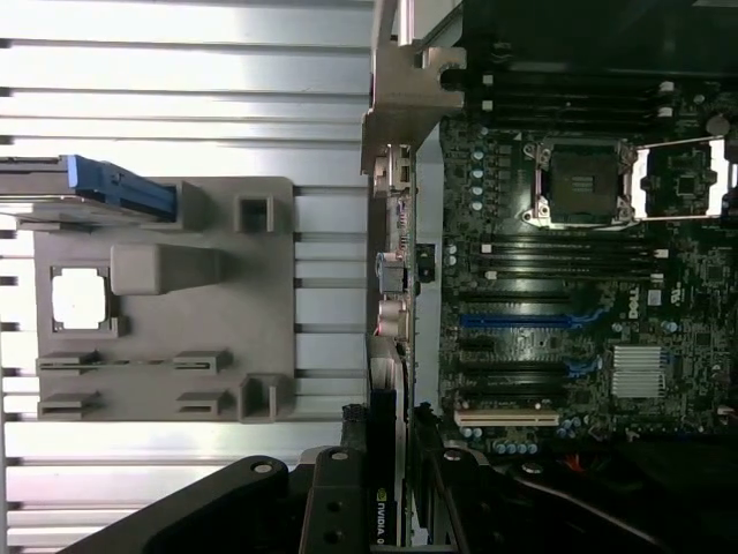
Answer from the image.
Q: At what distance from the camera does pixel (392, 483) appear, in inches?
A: about 5.3 in
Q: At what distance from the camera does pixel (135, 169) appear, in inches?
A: about 15.3 in
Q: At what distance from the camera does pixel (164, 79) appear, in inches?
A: about 15.1 in
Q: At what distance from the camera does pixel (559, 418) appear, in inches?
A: about 15.3 in
